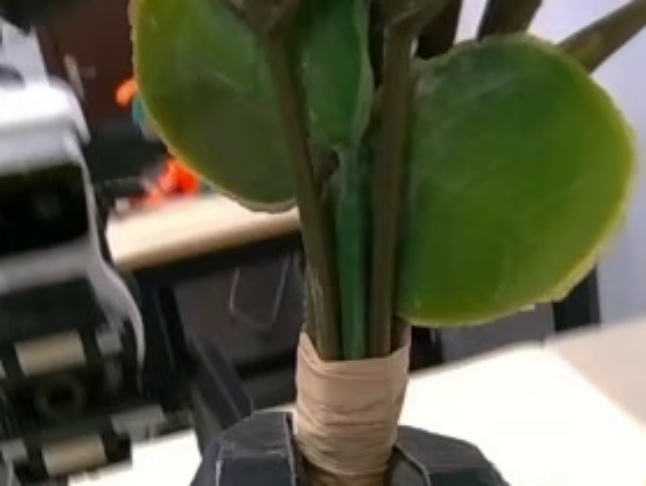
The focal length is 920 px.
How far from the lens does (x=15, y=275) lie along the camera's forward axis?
0.260 metres

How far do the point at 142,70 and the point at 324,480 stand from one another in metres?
0.041

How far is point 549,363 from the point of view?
2.326 ft

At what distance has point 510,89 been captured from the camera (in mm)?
80

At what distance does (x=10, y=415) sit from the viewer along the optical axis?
0.255 m

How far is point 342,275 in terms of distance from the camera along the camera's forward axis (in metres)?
0.080

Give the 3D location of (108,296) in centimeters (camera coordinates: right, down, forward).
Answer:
(-6.4, 1.6, 27.0)

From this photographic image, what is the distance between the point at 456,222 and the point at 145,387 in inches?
8.36

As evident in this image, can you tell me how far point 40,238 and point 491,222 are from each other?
0.204 meters

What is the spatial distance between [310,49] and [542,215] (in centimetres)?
2.4

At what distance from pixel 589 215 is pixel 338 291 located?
0.073 ft

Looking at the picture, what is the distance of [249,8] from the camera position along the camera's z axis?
7.7 cm

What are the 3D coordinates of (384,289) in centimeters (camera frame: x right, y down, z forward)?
(0.5, 0.4, 7.9)

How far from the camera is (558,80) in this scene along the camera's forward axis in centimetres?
8.1

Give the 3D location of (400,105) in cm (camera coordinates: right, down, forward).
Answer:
(0.6, -1.1, 7.8)

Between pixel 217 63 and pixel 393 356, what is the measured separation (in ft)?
0.098

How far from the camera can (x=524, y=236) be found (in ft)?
0.261

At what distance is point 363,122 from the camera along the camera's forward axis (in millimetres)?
77
